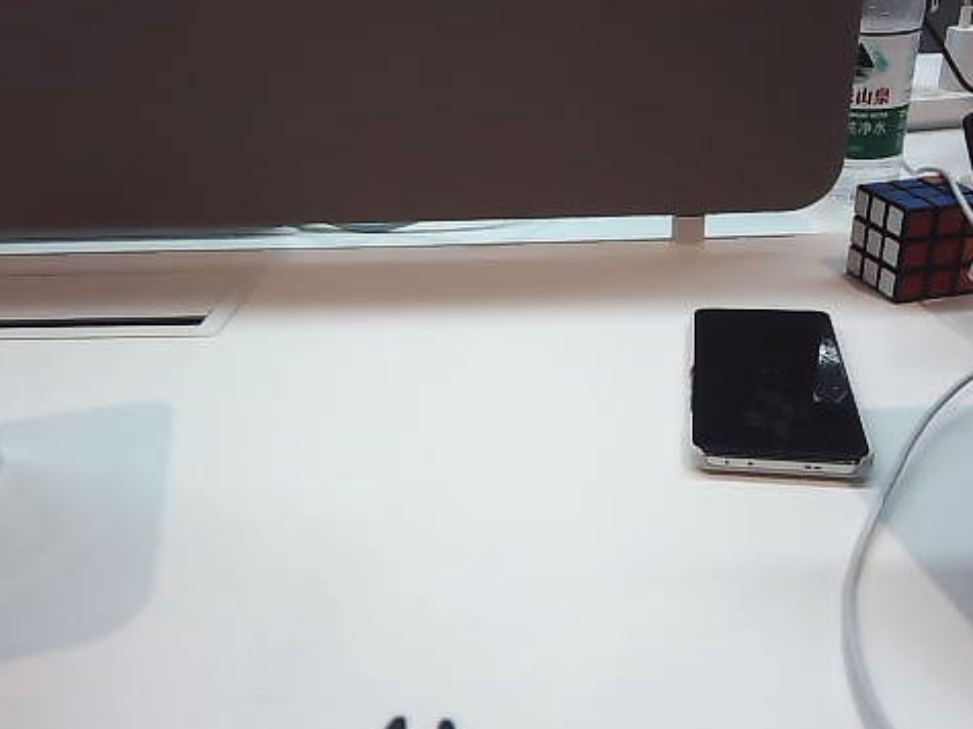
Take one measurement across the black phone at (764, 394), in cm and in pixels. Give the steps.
Real size ≈ 7.4 cm
Opposite edges: (691, 394), (851, 394)
Apparent size = 851 - 691 = 160 px
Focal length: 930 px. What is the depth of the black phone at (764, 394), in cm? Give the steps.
Depth = focal length * real size / apparent size = 930 * 7.4 / 160 = 43.0 cm
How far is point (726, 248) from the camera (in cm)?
64.9
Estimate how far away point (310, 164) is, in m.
0.639
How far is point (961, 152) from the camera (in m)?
0.807
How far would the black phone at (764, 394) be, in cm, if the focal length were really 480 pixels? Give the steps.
Depth = focal length * real size / apparent size = 480 * 7.4 / 160 = 22.2 cm
